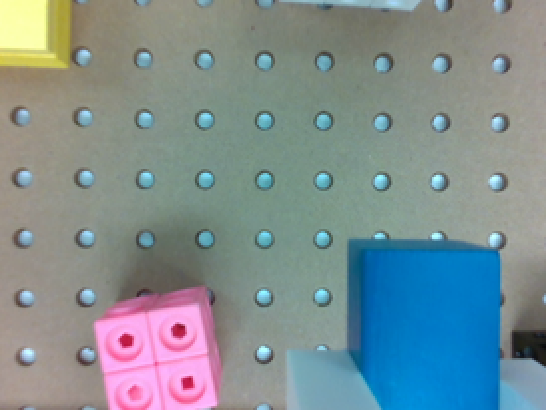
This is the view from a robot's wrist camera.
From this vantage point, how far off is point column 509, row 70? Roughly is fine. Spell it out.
Twenty-six centimetres.

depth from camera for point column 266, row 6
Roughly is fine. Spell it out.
Twenty-five centimetres.

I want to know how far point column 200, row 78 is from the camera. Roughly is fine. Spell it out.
Twenty-five centimetres.

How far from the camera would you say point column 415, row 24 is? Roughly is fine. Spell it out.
Twenty-six centimetres.

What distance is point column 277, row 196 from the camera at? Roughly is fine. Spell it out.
Twenty-six centimetres.

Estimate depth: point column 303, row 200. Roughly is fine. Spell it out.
Twenty-six centimetres.

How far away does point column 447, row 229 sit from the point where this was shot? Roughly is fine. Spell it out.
Twenty-six centimetres.

